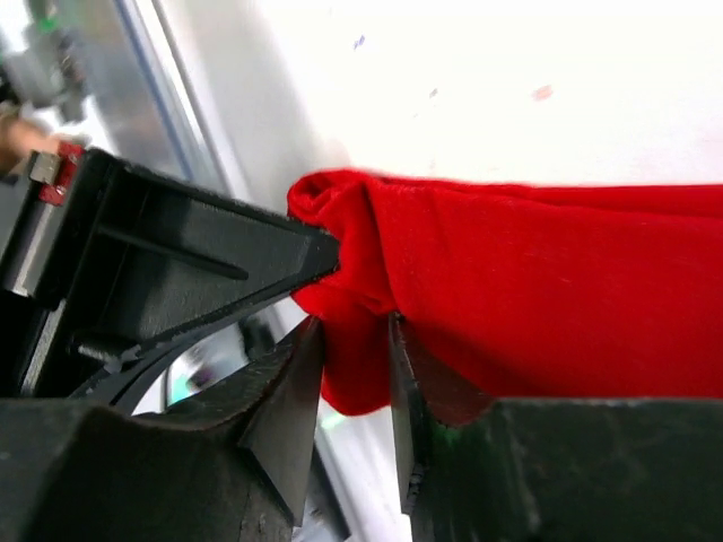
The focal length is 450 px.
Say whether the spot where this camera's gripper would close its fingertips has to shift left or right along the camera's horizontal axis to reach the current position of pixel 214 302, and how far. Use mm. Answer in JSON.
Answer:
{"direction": "left", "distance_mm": 48}

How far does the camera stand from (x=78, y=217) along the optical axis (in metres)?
0.137

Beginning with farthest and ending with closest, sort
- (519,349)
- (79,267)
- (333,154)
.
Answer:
1. (333,154)
2. (79,267)
3. (519,349)

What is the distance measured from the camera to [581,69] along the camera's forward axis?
0.081 meters

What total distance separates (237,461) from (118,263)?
0.120 metres

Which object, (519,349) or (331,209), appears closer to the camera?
(519,349)

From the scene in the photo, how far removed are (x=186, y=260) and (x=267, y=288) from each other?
0.028m

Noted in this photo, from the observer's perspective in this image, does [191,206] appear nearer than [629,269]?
No

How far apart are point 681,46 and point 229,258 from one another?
13.3 cm

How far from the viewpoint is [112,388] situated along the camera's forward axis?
0.486ft

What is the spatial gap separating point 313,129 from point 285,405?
115 mm

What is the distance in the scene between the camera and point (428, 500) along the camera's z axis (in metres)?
0.062

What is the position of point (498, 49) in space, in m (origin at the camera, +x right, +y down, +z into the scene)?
(0.027, -0.046, 0.093)

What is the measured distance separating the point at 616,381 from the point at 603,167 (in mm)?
45

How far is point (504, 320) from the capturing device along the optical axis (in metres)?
0.113

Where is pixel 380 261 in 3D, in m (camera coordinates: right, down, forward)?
(0.003, -0.002, 0.145)

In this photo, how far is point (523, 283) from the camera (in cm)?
10.5

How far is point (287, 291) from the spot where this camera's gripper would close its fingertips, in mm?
26

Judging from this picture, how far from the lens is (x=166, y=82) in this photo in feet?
0.999

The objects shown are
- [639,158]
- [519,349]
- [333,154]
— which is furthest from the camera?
[333,154]

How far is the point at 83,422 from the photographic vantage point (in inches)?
1.32

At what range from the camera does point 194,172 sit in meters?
0.332

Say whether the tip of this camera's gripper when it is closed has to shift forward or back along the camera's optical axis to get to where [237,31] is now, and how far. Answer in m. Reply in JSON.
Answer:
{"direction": "forward", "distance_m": 0.043}

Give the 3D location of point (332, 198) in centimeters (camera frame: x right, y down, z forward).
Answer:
(-1.3, -2.3, 14.7)

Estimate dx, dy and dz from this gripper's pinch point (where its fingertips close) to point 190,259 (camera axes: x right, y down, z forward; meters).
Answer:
(-0.056, -0.022, 0.000)
